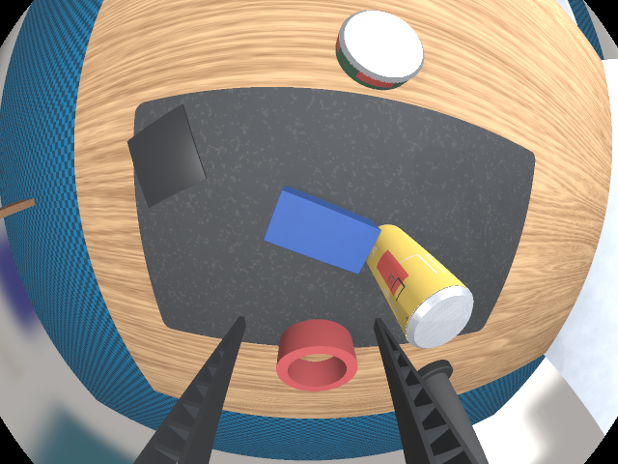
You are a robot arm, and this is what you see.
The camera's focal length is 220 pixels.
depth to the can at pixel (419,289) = 12.5 centimeters
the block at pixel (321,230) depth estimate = 19.9 centimeters
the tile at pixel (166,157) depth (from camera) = 20.4 centimeters
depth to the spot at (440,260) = 25.3 centimeters
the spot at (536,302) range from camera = 30.0 centimeters
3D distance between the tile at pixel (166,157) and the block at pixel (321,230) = 18.7 centimeters
